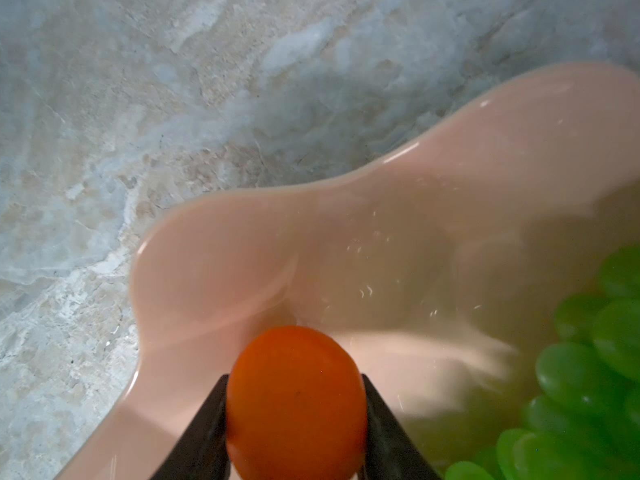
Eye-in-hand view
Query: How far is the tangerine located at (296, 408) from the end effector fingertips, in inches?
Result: About 1.0 in
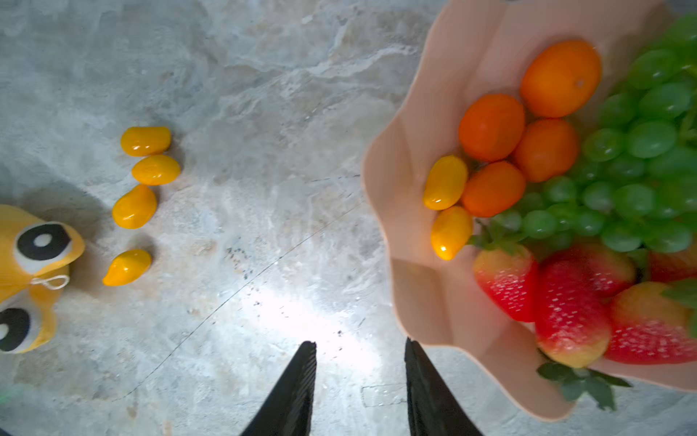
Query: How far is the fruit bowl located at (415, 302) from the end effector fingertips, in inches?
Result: About 3.1 in
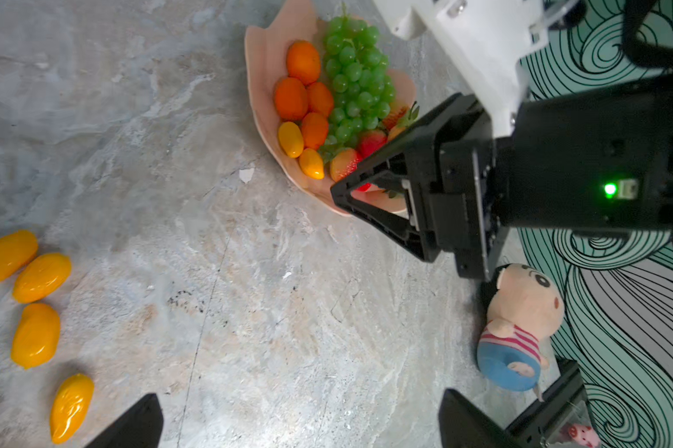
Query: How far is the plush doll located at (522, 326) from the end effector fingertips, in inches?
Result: About 17.7 in
